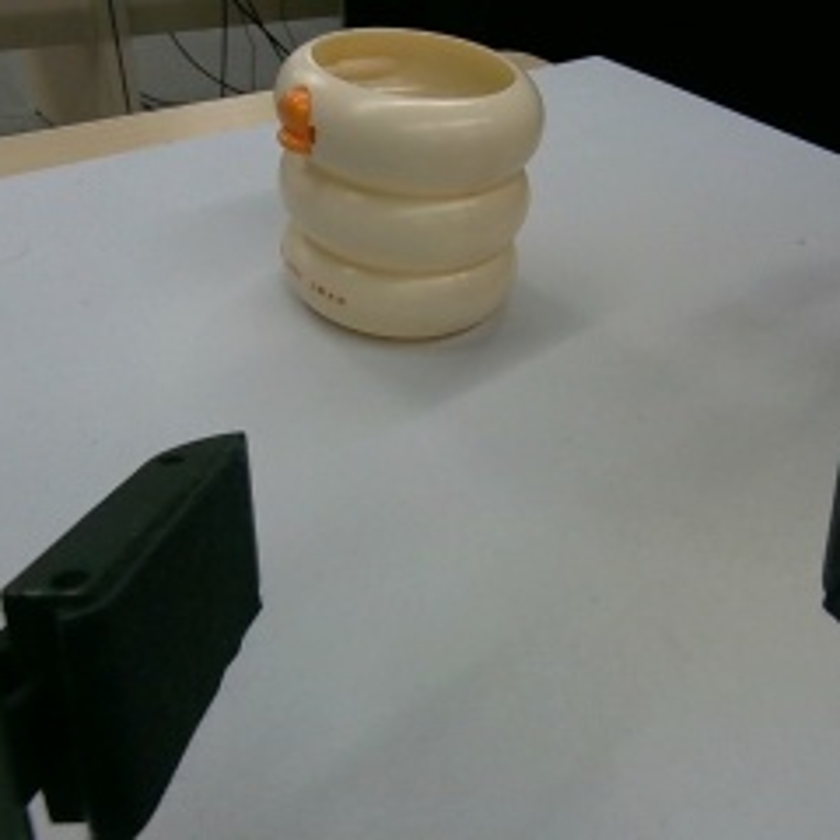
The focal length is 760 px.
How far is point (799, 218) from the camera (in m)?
0.466
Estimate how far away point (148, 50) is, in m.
1.566
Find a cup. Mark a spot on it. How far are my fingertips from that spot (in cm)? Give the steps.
Where the fingertips would meet: pixel (548, 470), depth ≈ 11.4 cm
Cup: pixel (407, 173), depth ≈ 26.7 cm
Forward = object depth − fingertip depth = 26.7 − 11.4 = 15.3 cm
Right of the fingertips ≈ -3.6 cm
Down from the fingertips ≈ -9.5 cm
Straight-line distance = √(forward² + right² + down²) = √(15.3² + (-3.6)² + (-9.5)²) = 18.4 cm
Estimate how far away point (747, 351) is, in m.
0.353
